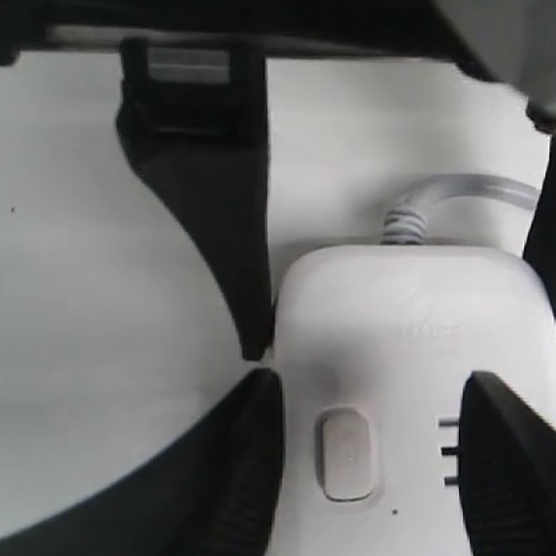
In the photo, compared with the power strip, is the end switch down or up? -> Down
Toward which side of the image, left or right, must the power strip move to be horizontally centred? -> Left
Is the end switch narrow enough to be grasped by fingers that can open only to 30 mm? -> Yes
